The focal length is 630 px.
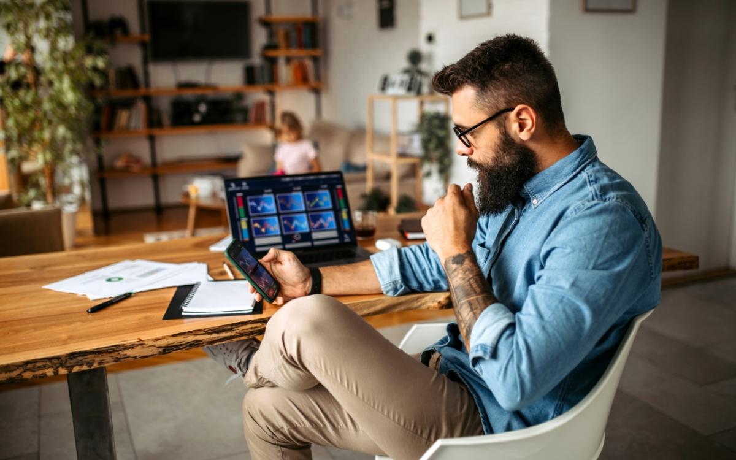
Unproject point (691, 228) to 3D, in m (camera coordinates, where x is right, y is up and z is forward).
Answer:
(2.04, 0.01, 3.98)

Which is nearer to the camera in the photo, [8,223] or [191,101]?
[8,223]

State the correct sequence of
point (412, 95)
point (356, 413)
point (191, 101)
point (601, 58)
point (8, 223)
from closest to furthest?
point (356, 413), point (8, 223), point (601, 58), point (412, 95), point (191, 101)

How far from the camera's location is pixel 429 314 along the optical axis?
3607mm

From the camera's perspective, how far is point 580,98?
348 centimetres

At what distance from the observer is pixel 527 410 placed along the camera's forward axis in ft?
4.09

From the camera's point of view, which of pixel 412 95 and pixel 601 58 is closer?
pixel 601 58

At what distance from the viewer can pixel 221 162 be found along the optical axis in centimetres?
718

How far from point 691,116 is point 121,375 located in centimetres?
352

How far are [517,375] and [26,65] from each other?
16.9 feet

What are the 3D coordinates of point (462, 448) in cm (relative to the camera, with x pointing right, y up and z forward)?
(17, -38, 110)

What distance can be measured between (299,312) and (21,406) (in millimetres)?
1892

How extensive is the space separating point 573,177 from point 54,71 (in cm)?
487

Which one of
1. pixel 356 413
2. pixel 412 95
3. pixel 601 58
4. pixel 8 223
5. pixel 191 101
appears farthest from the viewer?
pixel 191 101

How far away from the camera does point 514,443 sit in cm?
111

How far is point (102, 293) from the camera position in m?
1.54

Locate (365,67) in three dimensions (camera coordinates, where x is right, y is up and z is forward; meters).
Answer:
(-0.02, 1.66, 6.45)

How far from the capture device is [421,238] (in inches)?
78.4

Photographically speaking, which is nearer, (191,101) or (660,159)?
(660,159)

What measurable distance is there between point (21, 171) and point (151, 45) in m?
1.90

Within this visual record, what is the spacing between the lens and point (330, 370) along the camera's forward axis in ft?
4.02

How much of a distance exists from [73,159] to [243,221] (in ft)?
14.9

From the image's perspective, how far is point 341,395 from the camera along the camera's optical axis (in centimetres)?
124
